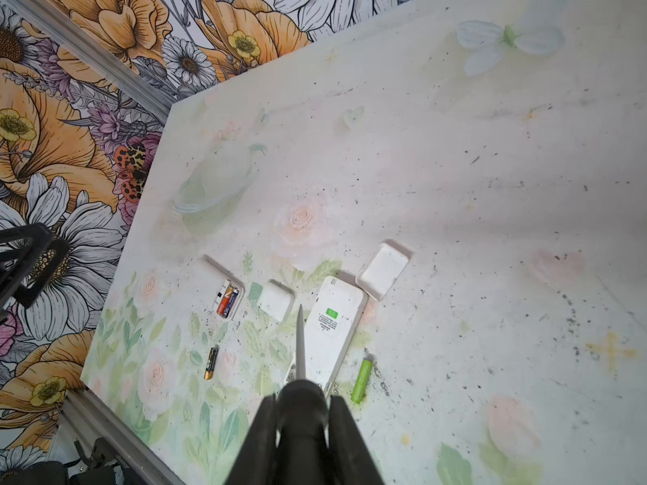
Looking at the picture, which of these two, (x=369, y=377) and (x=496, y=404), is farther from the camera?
(x=369, y=377)

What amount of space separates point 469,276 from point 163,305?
511 millimetres

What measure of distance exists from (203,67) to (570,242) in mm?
726

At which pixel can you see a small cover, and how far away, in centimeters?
(277, 302), 36.0 centimeters

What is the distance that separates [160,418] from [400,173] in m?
0.508

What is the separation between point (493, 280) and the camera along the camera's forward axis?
0.265 m

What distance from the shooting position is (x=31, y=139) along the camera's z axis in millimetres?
537

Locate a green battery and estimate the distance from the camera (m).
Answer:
[362, 380], 0.282 m

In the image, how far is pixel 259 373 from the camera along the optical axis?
35.2 cm

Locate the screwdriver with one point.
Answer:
[301, 344]

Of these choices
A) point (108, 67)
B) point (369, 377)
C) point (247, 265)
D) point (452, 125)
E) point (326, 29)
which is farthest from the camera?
point (108, 67)

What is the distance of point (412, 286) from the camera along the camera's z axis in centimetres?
29.7

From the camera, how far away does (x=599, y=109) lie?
0.272 m

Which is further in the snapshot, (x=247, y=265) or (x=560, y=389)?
(x=247, y=265)

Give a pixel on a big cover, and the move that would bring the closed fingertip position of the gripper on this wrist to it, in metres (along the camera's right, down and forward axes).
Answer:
[382,271], offset (0.074, -0.023, 0.223)

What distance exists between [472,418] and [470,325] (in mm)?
74

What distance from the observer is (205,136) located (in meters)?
0.608

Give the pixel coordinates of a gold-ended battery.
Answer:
(210, 362)

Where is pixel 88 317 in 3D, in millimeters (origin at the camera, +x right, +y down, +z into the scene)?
(-583, 174, 620)

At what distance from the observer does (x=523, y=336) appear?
24.2 centimetres

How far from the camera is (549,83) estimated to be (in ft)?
0.981

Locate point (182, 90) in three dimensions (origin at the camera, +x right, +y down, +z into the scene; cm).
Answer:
(-37.9, -37.7, 71.3)
